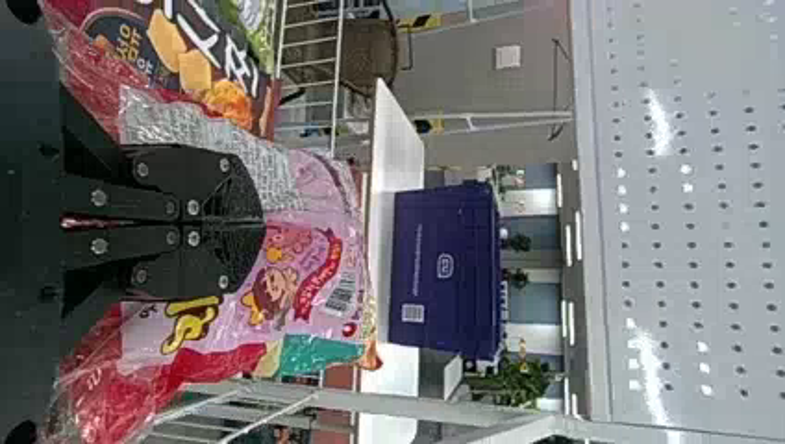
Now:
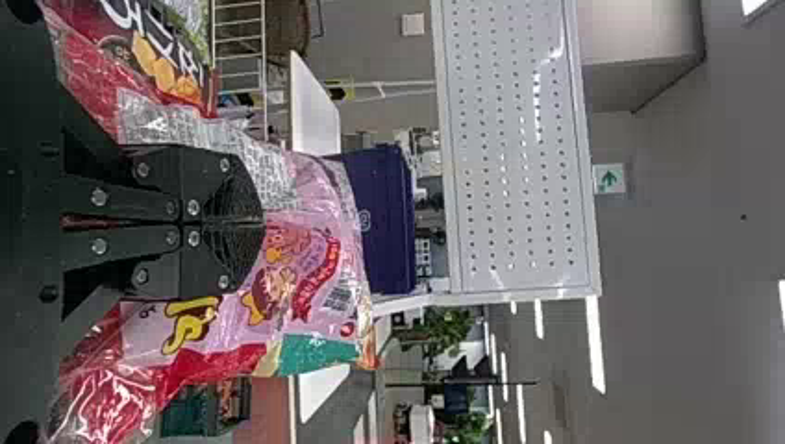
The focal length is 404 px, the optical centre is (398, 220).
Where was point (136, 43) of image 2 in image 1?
[154, 24]
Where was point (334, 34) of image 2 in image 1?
[423, 66]
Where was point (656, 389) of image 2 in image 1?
out of view
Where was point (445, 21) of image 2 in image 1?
[591, 5]
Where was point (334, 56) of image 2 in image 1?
[422, 88]
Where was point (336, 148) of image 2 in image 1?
[418, 182]
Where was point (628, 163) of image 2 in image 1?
hidden
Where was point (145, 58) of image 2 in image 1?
[167, 46]
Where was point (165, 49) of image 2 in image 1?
[204, 40]
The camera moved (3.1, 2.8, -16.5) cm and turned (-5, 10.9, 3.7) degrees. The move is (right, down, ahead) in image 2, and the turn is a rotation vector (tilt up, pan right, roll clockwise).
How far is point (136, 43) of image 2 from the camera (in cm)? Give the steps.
Same point in image 1: (154, 24)
Lens distortion: small
With the camera's turn undone = (154, 24) rotated by (5, -10.9, -3.7) degrees = (-1, -35)
Disparity in x = -1 - 136 = -137 px
Pixels from centre = -1 - 398 = -399 px
Depth = (focal length · move right - pixels from centre · move ahead) / disparity = (404 · 3.1 - (-399) · (-16.5)) / (-137) = (1252.4 - 6583.5) / (-137) = -5331.1 / (-137) = 38.9 cm
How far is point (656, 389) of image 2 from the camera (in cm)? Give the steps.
Same point in image 1: out of view, so can't triangulate
Estimated depth ≈ 274.1 cm
